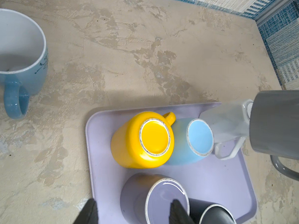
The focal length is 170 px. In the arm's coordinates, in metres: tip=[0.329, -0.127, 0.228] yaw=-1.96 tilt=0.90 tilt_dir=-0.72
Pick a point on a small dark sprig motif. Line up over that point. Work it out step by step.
Small dark sprig motif: at (41, 64)
Where the gripper would land: (89, 192)
Error right in the image ≈ -0.086 m
Error up in the image ≈ 0.147 m
Image right, in the arm's axes = (cos(yaw), sin(yaw)) = (cos(-1.96), sin(-1.96)) = (-0.379, -0.925)
Image up, in the arm's axes = (-sin(yaw), cos(yaw)) = (0.925, -0.379)
Move = error right × image right + error up × image up = -0.086 × (-0.379, -0.925) + 0.147 × (0.925, -0.379) = (0.169, 0.024) m
New position = tip + move = (0.329, -0.127) + (0.169, 0.024) = (0.498, -0.103) m
Length of the move = √(0.169² + 0.024²) = 0.171 m
Already lined up (within 0.02 m)? 0.171 ≥ 0.02, so no
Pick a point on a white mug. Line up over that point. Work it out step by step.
White mug: at (227, 125)
Where the gripper would land: (89, 192)
Error right in the image ≈ 0.249 m
Error up in the image ≈ 0.113 m
Image right, in the arm's axes = (cos(yaw), sin(yaw)) = (cos(-1.96), sin(-1.96)) = (-0.379, -0.925)
Image up, in the arm's axes = (-sin(yaw), cos(yaw)) = (0.925, -0.379)
Move = error right × image right + error up × image up = 0.249 × (-0.379, -0.925) + 0.113 × (0.925, -0.379) = (0.010, -0.273) m
New position = tip + move = (0.329, -0.127) + (0.010, -0.273) = (0.339, -0.400) m
Length of the move = √(0.010² + (-0.273)²) = 0.273 m
Already lined up (within 0.02 m)? 0.273 ≥ 0.02, so no
